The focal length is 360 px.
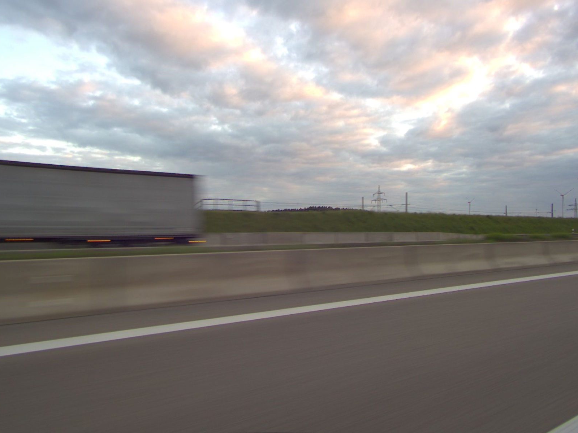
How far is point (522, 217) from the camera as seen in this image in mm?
60187

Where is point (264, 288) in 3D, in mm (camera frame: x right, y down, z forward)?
(-469, 1306, 6699)

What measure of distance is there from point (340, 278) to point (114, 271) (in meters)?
4.47

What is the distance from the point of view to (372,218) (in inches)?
1625

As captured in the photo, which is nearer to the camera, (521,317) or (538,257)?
(521,317)

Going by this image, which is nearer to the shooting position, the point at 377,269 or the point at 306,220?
the point at 377,269

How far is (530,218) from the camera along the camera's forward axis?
61.7 m

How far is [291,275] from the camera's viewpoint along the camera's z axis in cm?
721

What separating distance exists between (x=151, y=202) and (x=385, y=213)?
3255 centimetres

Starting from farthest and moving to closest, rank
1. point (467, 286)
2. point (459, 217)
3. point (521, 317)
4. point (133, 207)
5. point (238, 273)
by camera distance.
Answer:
point (459, 217) > point (133, 207) > point (467, 286) > point (238, 273) > point (521, 317)

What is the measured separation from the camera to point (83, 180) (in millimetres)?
15441

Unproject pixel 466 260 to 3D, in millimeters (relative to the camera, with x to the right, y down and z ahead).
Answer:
(5049, 1200, 10352)

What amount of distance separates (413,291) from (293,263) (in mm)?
2459

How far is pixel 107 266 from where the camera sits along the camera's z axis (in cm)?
544

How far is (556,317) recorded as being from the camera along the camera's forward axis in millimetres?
5567

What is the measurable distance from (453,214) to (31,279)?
53.4m

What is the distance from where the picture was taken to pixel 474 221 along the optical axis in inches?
2033

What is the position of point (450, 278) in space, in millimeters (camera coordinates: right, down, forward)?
(3938, 1459, 8839)

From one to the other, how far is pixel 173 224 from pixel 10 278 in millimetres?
12788

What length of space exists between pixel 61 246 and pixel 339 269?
5.64 m

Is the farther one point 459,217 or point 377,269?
point 459,217

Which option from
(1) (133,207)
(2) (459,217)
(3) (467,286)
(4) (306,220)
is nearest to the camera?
(3) (467,286)

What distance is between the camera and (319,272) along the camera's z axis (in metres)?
7.53
